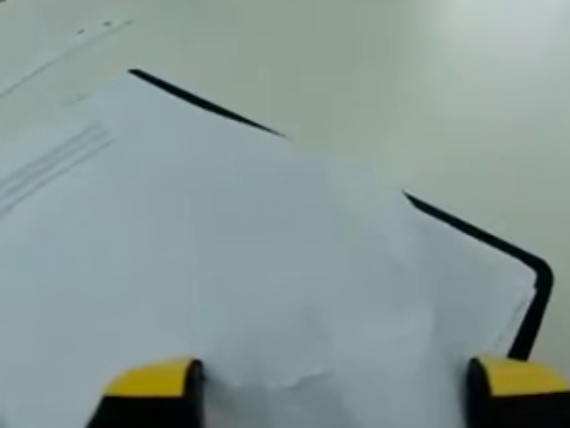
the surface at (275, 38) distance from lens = 311 millimeters
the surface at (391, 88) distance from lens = 250 millimeters
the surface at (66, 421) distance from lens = 113 millimeters
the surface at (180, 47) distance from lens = 312 millimeters
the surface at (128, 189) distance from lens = 187 millimeters
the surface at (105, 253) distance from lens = 162 millimeters
